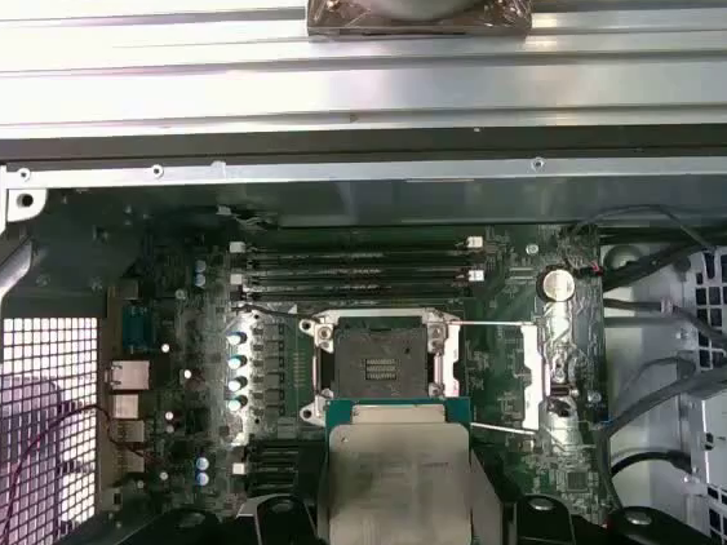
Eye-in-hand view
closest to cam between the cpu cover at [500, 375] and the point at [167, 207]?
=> The point at [167, 207] sits closer.
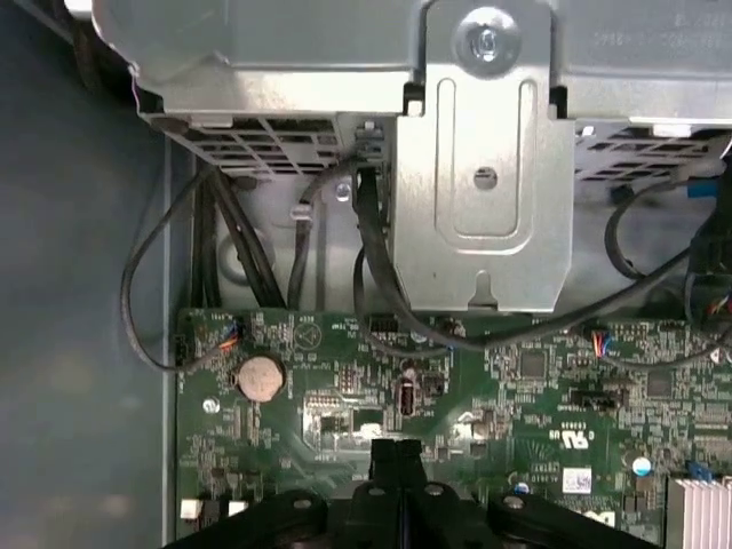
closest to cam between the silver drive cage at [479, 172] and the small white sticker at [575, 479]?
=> The silver drive cage sits closer.
